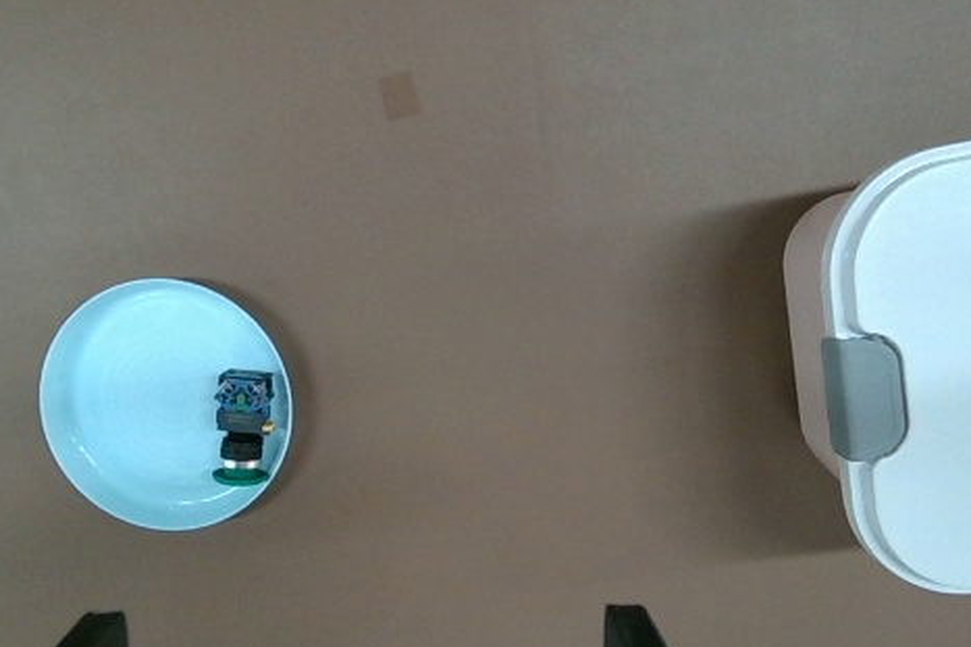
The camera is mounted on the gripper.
Determine the physical width of the light blue plate.
Options: 309 mm | 516 mm | 862 mm | 185 mm
Answer: 185 mm
